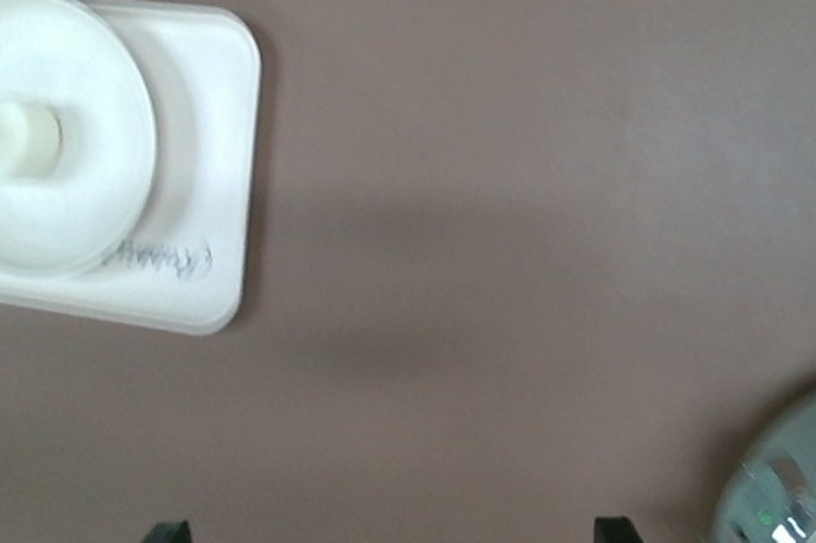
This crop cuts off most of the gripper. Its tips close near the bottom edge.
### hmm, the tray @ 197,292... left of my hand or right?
left

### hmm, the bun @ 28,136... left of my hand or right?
left

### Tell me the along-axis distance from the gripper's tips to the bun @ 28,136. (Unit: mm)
330 mm

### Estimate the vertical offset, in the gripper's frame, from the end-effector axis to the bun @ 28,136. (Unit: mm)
117 mm up

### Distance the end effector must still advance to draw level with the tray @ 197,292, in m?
0.348 m

